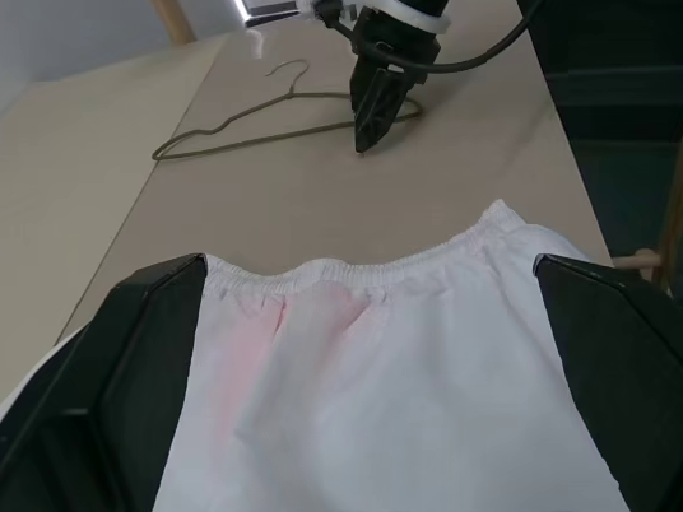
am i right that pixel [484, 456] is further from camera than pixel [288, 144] no
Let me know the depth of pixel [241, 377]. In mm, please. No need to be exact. Approximately 280 mm.
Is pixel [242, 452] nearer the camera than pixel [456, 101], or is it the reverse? Pretty sure it's pixel [242, 452].
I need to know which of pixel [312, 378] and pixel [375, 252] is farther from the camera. Pixel [375, 252], by depth.
